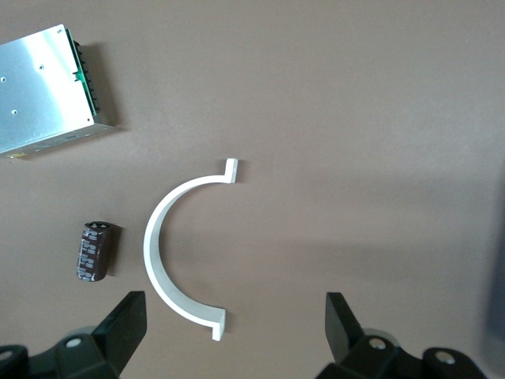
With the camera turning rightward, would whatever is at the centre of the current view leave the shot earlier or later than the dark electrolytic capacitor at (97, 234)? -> later
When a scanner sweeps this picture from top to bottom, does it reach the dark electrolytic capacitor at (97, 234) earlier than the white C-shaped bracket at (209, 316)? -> yes
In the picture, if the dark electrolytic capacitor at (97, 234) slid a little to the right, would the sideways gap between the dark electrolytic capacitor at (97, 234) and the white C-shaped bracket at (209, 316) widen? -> no
